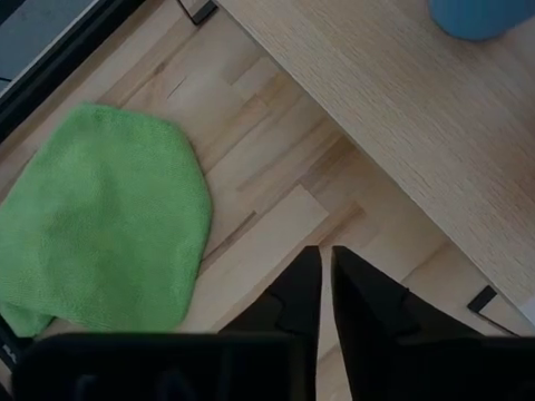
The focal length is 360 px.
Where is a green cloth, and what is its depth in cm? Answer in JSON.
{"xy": [85, 255], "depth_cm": 31.9}
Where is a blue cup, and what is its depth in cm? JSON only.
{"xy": [474, 20], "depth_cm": 17.6}
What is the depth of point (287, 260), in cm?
34.8
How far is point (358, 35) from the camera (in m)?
0.21
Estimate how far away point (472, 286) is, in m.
0.34
